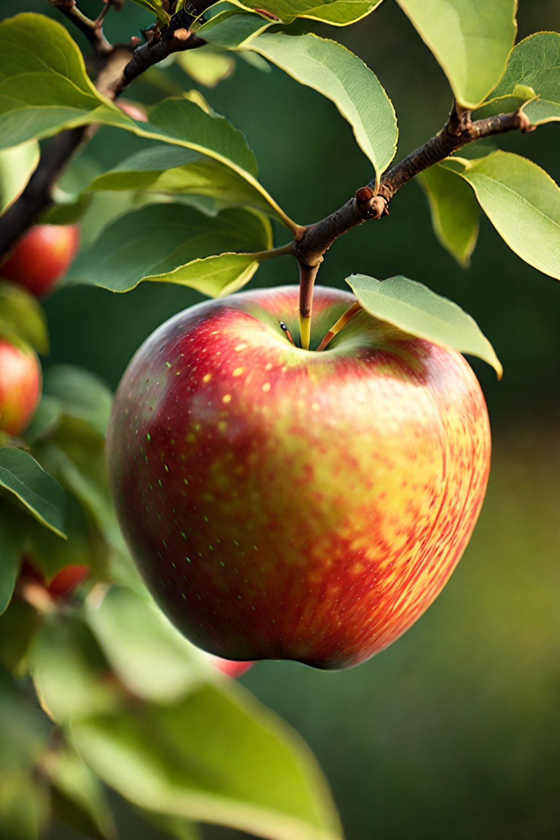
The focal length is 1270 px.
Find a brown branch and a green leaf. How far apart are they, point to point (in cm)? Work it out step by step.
Brown branch: at (398, 180), depth ≈ 25.6 cm
Green leaf: at (175, 249), depth ≈ 30.8 cm
Gap in the image plane ≈ 5.0 cm
Depth gap = 30.8 - 25.6 = 5.2 cm
Total distance = √(gap in the image plane² + depth gap²) = √(5.0² + 5.2²) = 7.2 cm
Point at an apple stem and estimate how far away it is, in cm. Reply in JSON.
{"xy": [307, 302], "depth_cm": 27.2}
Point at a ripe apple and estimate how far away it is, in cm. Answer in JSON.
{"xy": [296, 476], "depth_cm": 24.7}
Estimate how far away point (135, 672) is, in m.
0.352
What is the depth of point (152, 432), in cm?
26.3
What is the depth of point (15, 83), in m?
0.266
